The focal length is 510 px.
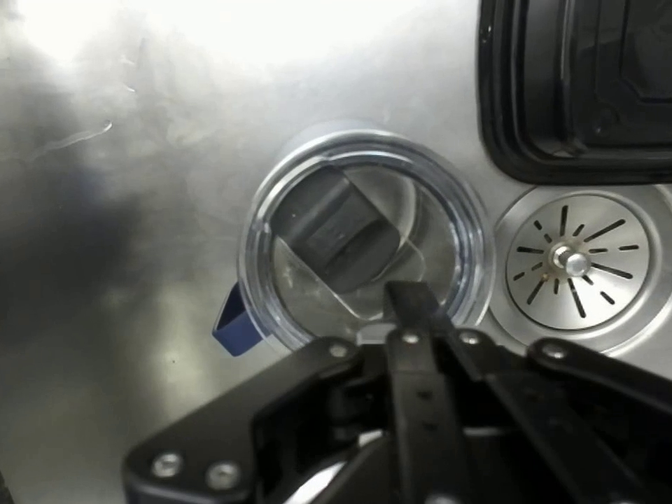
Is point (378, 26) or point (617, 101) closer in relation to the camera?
point (617, 101)

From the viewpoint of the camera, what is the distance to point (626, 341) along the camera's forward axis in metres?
0.325

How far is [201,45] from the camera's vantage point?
0.875 feet

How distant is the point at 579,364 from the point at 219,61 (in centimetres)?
22.9

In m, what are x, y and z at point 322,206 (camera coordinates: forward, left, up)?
(0.185, 0.005, 0.016)

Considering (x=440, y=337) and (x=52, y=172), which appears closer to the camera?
(x=440, y=337)

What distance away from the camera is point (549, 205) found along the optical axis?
0.979 feet

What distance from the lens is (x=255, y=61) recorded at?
0.270 metres

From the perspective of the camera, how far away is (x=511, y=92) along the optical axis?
26.7 centimetres

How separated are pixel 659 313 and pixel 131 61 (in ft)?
1.109

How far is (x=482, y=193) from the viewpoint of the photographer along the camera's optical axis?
295 mm

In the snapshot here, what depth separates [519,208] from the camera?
0.980 feet

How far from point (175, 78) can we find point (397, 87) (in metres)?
0.118

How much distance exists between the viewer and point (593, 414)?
0.370 ft

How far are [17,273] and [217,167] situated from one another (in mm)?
115

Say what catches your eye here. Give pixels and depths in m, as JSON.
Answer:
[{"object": "dark grey slider", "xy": [335, 229], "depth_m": 0.186}, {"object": "drain", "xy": [577, 263], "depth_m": 0.310}]

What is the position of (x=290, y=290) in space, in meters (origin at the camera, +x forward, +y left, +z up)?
(0.196, 0.017, -0.015)

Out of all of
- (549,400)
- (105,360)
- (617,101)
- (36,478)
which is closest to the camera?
(549,400)
